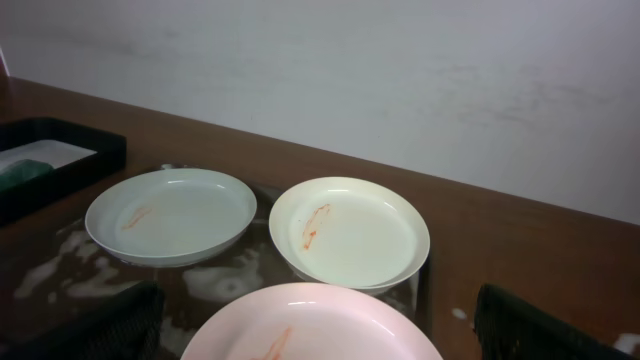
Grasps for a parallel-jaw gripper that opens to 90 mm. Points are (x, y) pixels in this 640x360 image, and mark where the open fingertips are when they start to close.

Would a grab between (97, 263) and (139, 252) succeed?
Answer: No

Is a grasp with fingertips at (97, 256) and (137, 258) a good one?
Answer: No

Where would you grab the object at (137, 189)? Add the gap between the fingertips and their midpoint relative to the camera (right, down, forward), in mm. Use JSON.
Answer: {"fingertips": [[96, 270], [127, 235]], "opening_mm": 55, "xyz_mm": [-210, 75, 332]}

